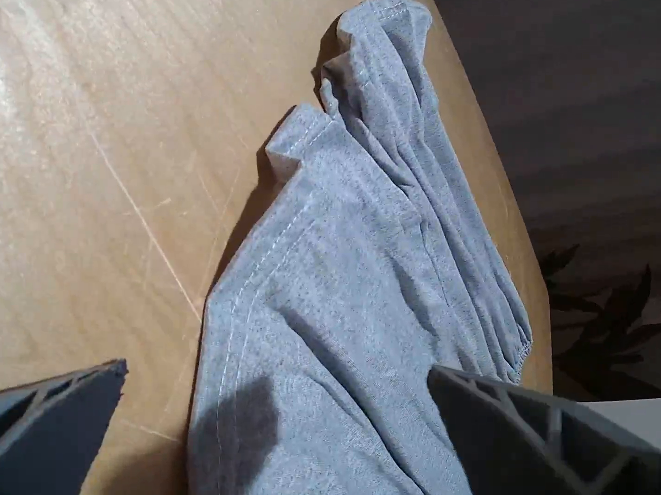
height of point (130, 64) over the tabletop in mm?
Its height is 0 millimeters.
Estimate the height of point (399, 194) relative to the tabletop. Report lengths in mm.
Its height is 15 millimeters.
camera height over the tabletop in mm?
The camera is at 111 millimeters.
